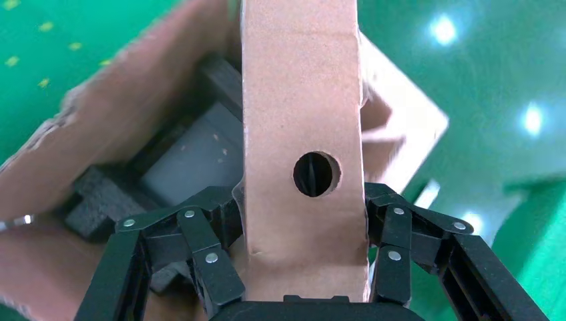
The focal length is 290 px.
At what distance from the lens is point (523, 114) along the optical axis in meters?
0.606

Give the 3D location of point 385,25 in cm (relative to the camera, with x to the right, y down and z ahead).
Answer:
(18.6, -25.7, 53.6)

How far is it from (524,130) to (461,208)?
0.220m

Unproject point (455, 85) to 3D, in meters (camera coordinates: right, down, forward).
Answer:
(0.337, -0.154, 0.571)

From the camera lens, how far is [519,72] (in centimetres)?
60.0

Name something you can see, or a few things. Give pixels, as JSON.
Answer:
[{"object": "carton", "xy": [101, 134]}, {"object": "box", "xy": [300, 101]}]

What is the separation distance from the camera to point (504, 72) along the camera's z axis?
0.593 meters

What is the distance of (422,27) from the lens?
0.552 m

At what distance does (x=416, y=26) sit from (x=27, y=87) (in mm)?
653

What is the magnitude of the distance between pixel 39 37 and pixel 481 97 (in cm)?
77.6

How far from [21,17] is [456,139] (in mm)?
757

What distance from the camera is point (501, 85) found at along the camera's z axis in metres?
0.593

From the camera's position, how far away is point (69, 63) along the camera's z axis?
428 millimetres

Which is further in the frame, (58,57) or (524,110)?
(524,110)

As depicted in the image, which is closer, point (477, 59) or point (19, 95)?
point (19, 95)

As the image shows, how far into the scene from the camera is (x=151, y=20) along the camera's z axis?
1.469 ft

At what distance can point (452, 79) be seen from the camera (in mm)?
570

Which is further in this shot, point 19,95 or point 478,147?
point 478,147
